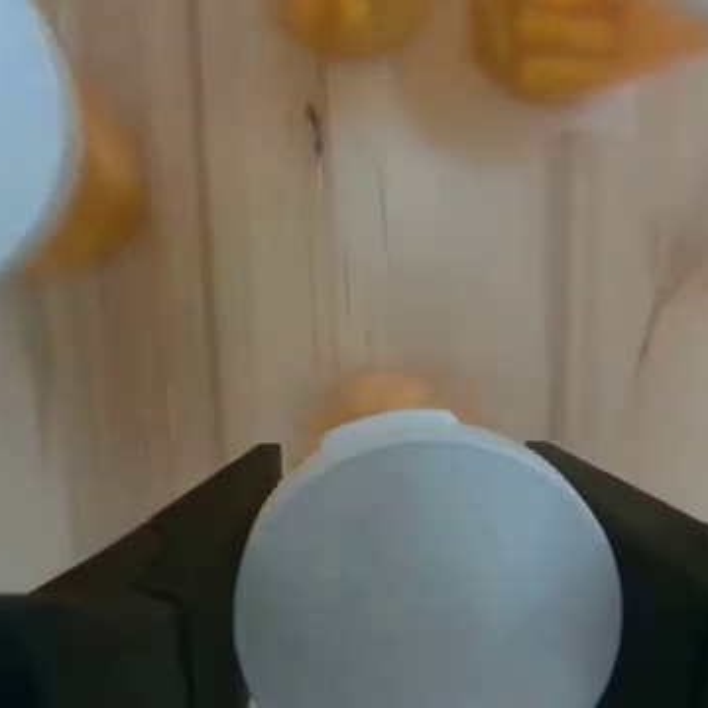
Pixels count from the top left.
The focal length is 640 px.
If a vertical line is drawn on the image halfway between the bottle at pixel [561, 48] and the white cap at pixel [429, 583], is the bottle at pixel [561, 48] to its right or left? Right
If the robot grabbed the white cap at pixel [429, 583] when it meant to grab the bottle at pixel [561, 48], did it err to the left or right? Left
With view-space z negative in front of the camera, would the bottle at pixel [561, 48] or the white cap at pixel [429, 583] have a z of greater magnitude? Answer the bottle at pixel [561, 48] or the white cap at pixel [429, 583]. The bottle
